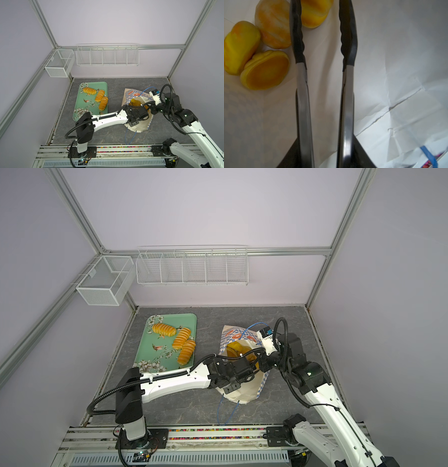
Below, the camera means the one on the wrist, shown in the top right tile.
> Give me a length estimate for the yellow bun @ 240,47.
10.3 cm
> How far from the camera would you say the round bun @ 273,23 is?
18.3 cm
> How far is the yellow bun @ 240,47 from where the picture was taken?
18.0 cm
